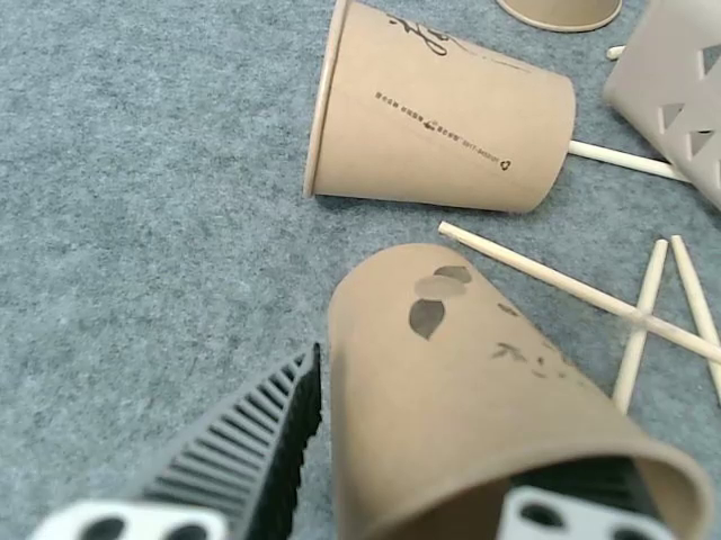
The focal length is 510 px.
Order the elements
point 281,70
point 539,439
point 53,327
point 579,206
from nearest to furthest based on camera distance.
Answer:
1. point 539,439
2. point 53,327
3. point 579,206
4. point 281,70

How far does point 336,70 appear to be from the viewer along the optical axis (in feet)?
0.53

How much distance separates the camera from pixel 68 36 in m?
0.26

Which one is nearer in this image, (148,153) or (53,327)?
(53,327)

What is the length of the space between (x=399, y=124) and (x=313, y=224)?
63 mm

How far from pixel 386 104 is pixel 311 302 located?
0.256ft

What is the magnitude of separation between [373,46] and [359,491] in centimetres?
13.2

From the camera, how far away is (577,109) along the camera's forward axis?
249 mm

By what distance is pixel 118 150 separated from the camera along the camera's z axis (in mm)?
228

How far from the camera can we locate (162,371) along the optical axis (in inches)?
7.17

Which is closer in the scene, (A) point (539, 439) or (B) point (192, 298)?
(A) point (539, 439)

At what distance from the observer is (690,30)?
0.20 m

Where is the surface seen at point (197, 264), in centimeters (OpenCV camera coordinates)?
(-6.4, -0.2, 20.2)

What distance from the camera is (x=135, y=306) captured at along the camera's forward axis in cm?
19.3

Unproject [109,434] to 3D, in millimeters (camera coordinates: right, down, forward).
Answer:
(-84, 55, 171)

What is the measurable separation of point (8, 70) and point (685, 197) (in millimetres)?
324

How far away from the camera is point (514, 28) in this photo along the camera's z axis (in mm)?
276

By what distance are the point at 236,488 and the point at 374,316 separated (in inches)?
2.46

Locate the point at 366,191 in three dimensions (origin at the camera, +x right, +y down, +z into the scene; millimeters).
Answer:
(3, -29, 188)

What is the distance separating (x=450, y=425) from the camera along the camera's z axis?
0.09 m

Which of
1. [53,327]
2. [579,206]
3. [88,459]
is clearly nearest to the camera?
[88,459]

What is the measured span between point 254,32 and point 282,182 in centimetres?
10.1

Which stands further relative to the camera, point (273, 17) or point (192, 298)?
point (273, 17)
